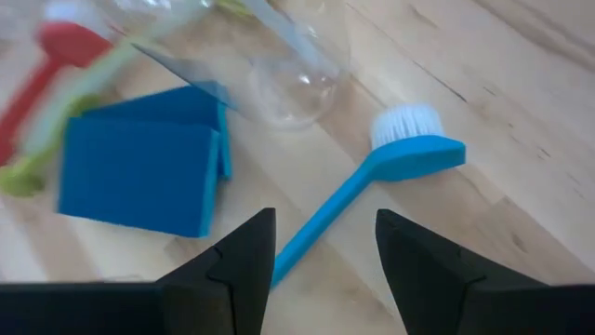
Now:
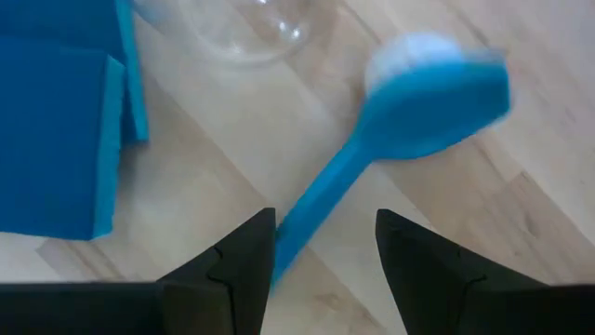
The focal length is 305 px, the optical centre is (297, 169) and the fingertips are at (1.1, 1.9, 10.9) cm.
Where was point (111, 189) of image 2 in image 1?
[210, 206]
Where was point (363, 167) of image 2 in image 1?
[366, 185]
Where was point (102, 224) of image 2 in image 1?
[204, 229]
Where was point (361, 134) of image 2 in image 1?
[366, 165]
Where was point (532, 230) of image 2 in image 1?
[519, 245]
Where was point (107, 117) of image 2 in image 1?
[210, 163]
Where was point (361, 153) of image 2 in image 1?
[365, 176]
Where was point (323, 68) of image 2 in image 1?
[347, 127]
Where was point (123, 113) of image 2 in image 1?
[217, 161]
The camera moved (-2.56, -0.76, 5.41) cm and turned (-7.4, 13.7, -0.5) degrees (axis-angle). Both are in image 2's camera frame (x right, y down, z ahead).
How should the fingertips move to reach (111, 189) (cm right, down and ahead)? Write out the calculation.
Match in image 1: (210, 206)
Lens distortion: small
Corrected for the turn = (210, 206) rotated by (7.4, -13.7, 0.5) degrees = (124, 167)
Disparity in y = 167 - 189 = -22 px
Pixels from centre = 167 - 169 = -2 px
Depth = (focal length * move down - pixels from centre * move ahead) / disparity = (305 * (-0.76) - (-2) * 5.41) / (-22) = (-231.8 - (-10.82)) / (-22) = -220.98 / (-22) = 10.0 cm
Right of the camera = (x - centre x) * depth / focal length = (111 - 297) * 10.0 / 305 = -6.1 cm
Down from the camera = (y - centre y) * depth / focal length = (189 - 169) * 10.0 / 305 = 0.7 cm
From the fingertips = (right, down, depth) - fingertips = (-6.1, 0.7, 10.0) - (1.1, 1.9, 10.9) = (-7.2, -1.2, -0.9) cm
Is that point where the fingertips would close? no
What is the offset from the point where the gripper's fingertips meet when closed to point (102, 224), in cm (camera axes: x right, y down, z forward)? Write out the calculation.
Match in image 1: (204, 229)
Lens distortion: small
Corrected for the turn = (204, 229) rotated by (7.4, -13.7, 0.5) degrees = (118, 192)
Disparity in y = 192 - 224 = -32 px
Pixels from centre = 192 - 169 = 23 px
Depth = (focal length * move down - pixels from centre * move ahead) / disparity = (305 * (-0.76) - 23 * 5.41) / (-32) = (-231.8 - 124.43) / (-32) = -356.23 / (-32) = 11.1 cm
Right of the camera = (x - centre x) * depth / focal length = (102 - 297) * 11.1 / 305 = -7.1 cm
Down from the camera = (y - centre y) * depth / focal length = (224 - 169) * 11.1 / 305 = 2.0 cm
From the fingertips = (right, down, depth) - fingertips = (-7.1, 2.0, 11.1) - (1.1, 1.9, 10.9) = (-8.2, 0.1, 0.2) cm
Is that point where the fingertips would close? no
